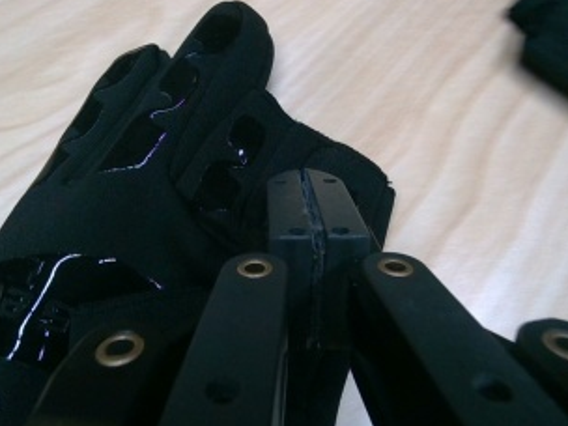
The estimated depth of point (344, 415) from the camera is 9.0 centimeters.
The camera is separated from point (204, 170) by 10.6 centimeters.
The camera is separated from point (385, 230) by 11.4 centimeters.
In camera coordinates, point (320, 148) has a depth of 12.0 centimeters.
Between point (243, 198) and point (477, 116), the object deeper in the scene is point (477, 116).
